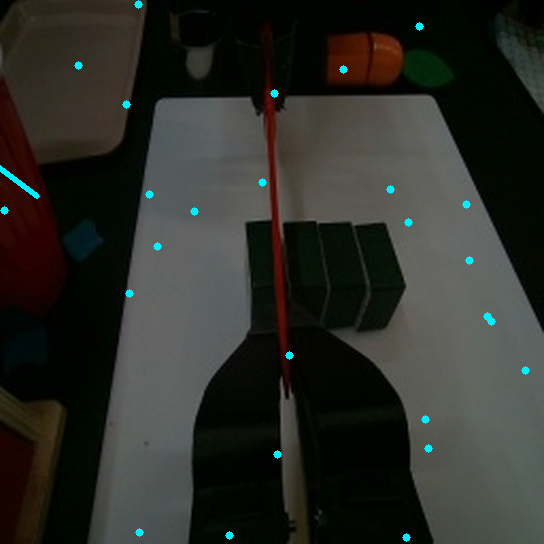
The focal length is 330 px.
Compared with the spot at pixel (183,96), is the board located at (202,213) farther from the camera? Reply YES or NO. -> NO.
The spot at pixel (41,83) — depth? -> 12.8 inches.
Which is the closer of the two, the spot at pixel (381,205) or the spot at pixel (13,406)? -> The spot at pixel (13,406).
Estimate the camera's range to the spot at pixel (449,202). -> 10.5 inches.
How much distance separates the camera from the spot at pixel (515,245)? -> 9.8 inches.
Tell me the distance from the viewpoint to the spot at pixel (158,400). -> 7.5 inches.
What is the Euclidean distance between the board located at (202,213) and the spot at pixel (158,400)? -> 4.4 inches.
